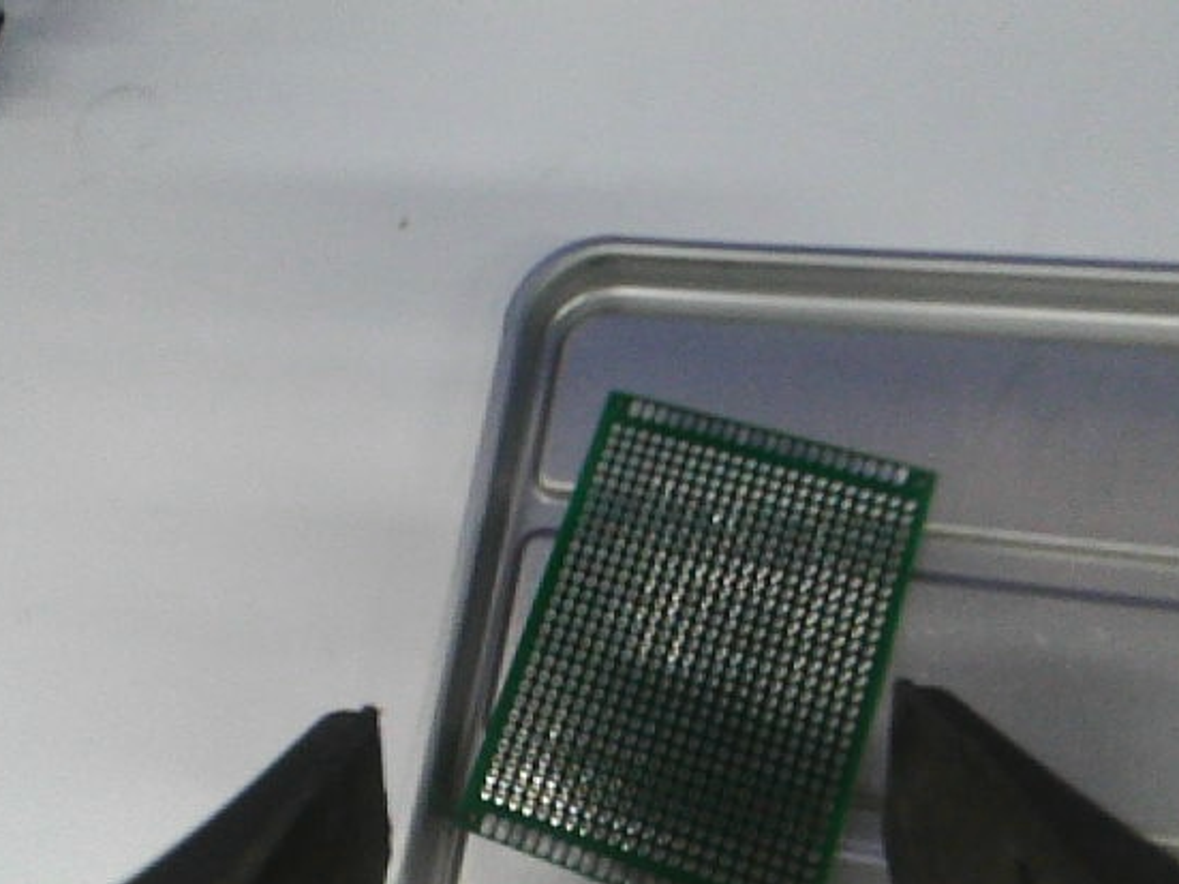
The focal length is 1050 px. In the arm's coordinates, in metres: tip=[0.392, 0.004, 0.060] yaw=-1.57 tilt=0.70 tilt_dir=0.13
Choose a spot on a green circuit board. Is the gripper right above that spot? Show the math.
Green circuit board: at (670, 754)
Where the gripper would land: (680, 802)
Gap right in the image: about -0.002 m
Gap up in the image: about 0.007 m
Image right, in the arm's axes = (cos(yaw), sin(yaw)) = (cos(-1.57), sin(-1.57)) = (0.001, -1.000)
Image up, in the arm's axes = (-sin(yaw), cos(yaw)) = (1.000, 0.001)
Move = gap right * image right + gap up * image up = -0.002 * (0.001, -1.000) + 0.007 * (1.000, 0.001) = (0.007, 0.002) m
Target = tip + move = (0.392, 0.004) + (0.007, 0.002) = (0.399, 0.006) m
Length of the move = sqrt(0.007^2 + 0.002^2) = 0.007 m
Lined up (within 0.02 m)? 0.007 < 0.02, so yes
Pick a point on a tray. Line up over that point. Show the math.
Tray: at (1103, 412)
Where the gripper would land: (680, 802)
Gap right in the image: about 0.074 m
Gap up in the image: about 0.062 m
Image right, in the arm's axes = (cos(yaw), sin(yaw)) = (cos(-1.57), sin(-1.57)) = (0.001, -1.000)
Image up, in the arm's axes = (-sin(yaw), cos(yaw)) = (1.000, 0.001)
Move = gap right * image right + gap up * image up = 0.074 * (0.001, -1.000) + 0.062 * (1.000, 0.001) = (0.062, -0.074) m
Target = tip + move = (0.392, 0.004) + (0.062, -0.074) = (0.454, -0.070) m
Length of the move = sqrt(0.062^2 + (-0.074)^2) = 0.097 m
Lined up to begin with (within 0.02 m)? 0.097 >= 0.02, so no
